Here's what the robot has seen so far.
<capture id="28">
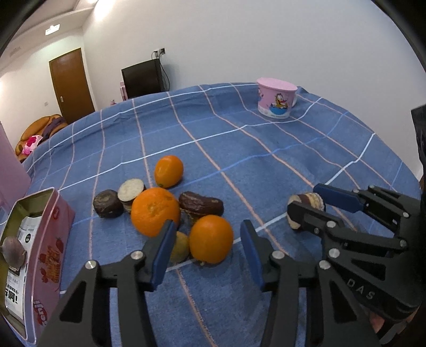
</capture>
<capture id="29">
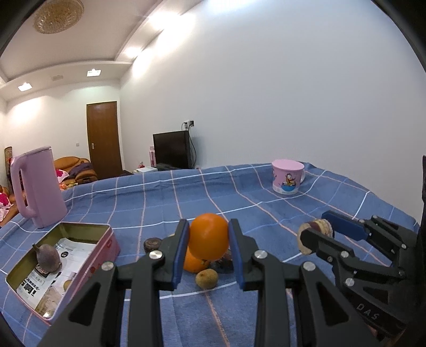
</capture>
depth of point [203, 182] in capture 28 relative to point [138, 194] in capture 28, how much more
6 cm

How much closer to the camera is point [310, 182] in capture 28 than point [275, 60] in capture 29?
71 cm

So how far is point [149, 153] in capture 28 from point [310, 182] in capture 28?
24 cm

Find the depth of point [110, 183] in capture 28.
21 cm

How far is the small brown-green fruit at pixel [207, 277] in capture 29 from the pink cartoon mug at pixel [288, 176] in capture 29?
36 cm

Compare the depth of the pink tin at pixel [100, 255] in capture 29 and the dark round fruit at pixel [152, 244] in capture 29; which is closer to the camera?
The pink tin

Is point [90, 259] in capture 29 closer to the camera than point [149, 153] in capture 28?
Yes

